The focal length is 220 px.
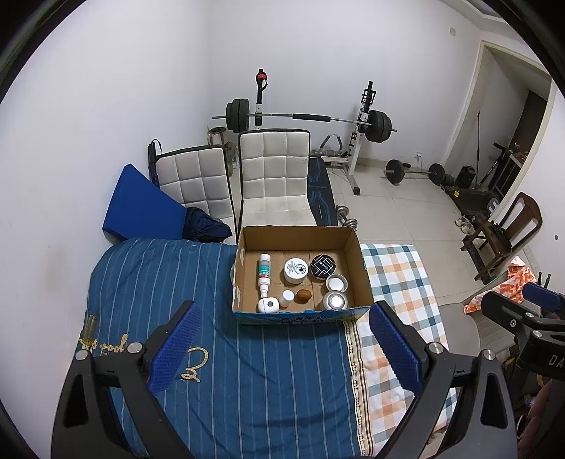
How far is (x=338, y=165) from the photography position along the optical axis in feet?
7.852

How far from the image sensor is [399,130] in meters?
2.040

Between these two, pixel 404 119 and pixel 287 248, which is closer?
pixel 287 248

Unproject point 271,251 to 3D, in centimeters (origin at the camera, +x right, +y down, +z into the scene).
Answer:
(-3.9, 3.7, 68.9)

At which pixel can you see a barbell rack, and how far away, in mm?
(307,117), 1673 mm

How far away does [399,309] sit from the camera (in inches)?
22.90

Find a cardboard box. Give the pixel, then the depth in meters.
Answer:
(364, 272), 0.545 meters

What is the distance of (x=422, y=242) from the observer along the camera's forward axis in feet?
5.710

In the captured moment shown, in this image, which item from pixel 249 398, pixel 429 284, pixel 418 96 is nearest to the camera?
pixel 249 398

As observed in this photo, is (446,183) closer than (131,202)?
No

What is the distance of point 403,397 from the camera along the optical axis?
1.339 ft

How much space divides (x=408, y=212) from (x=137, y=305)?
231.8cm

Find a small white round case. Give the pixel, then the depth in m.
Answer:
[269,304], 0.557 m

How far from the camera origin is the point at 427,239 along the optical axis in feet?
5.811

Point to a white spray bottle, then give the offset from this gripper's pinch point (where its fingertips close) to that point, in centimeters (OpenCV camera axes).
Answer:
(264, 274), offset (-5.5, 6.2, 47.4)

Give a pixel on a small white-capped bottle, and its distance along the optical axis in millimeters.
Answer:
(287,297), 555 millimeters

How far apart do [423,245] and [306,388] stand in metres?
1.809

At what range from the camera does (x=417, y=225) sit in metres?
1.883

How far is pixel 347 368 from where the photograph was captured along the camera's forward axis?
1.559 feet

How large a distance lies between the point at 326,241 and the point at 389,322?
590 mm

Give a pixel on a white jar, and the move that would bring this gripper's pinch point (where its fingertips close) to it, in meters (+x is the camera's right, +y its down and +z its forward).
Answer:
(296,270), offset (0.035, 0.053, 0.484)

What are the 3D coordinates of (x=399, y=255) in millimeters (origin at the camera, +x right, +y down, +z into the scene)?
(421, 56, 712)

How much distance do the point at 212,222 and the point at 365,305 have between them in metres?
0.871
